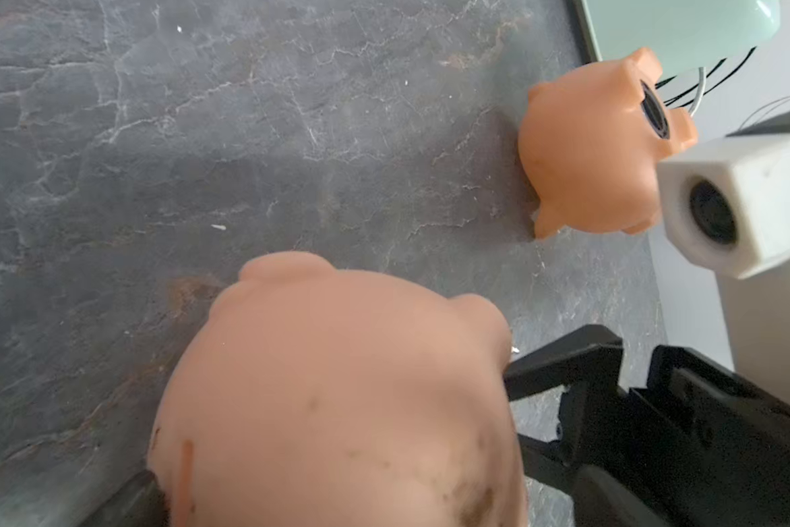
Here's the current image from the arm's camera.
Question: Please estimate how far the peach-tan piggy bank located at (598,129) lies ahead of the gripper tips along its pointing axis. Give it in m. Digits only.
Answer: 0.23

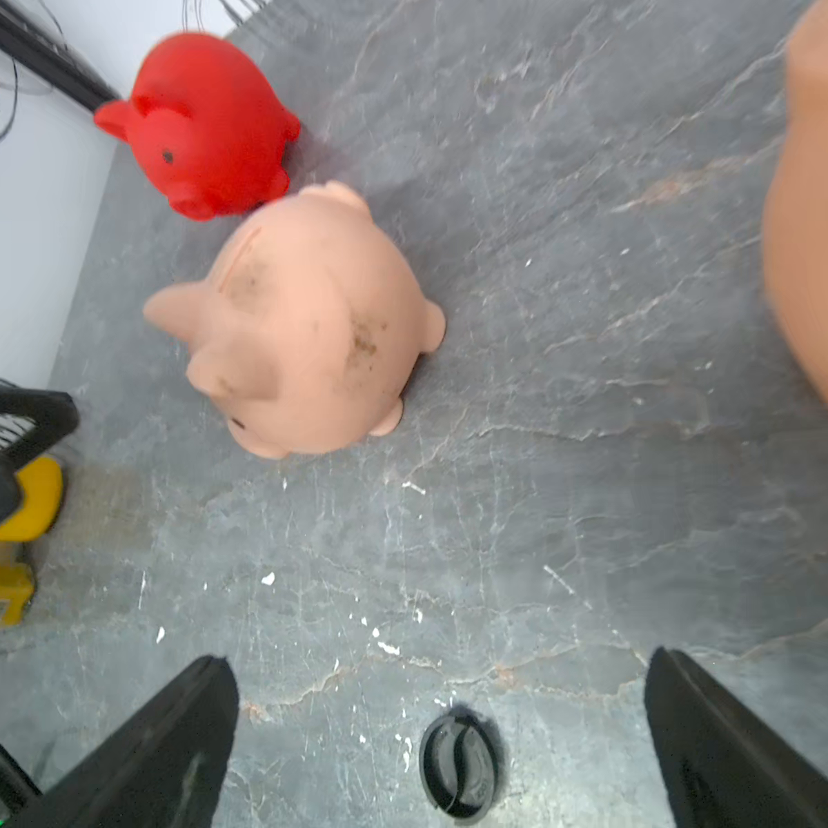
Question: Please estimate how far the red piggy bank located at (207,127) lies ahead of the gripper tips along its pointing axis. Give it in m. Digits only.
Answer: 0.30

